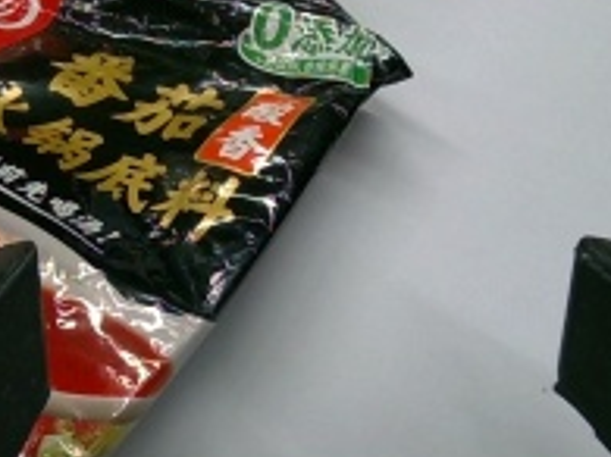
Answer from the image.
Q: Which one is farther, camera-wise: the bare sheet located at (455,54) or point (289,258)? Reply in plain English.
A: Out of the bare sheet located at (455,54) and point (289,258), the one further from the camera is the bare sheet located at (455,54).
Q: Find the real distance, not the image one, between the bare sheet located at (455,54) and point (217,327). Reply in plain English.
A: The estimated distance from point (217,327) to the bare sheet located at (455,54) is 13.3 cm.
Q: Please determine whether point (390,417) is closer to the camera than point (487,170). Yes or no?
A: Yes.
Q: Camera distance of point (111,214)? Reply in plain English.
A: Measured from the camera, point (111,214) is 14.5 cm away.
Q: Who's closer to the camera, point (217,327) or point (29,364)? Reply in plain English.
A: Between point (217,327) and point (29,364), the one more in the foreground is point (29,364).
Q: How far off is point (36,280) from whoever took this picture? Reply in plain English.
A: The camera sees point (36,280) at a depth of 9.0 cm.
